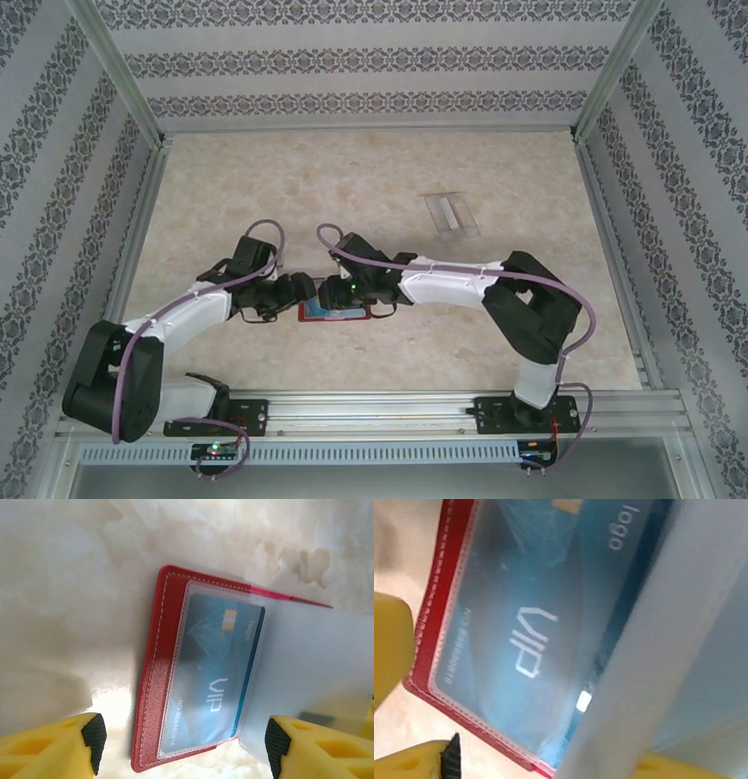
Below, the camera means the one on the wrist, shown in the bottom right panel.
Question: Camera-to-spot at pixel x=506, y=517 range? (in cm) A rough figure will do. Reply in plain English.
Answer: Roughly 13 cm from the viewpoint.

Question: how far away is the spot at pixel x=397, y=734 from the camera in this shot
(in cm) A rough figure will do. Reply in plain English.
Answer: About 18 cm.

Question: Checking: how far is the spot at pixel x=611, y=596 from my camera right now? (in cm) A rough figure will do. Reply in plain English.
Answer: Somewhere near 12 cm.

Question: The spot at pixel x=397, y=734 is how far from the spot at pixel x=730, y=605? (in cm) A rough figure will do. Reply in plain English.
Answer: It's about 13 cm.

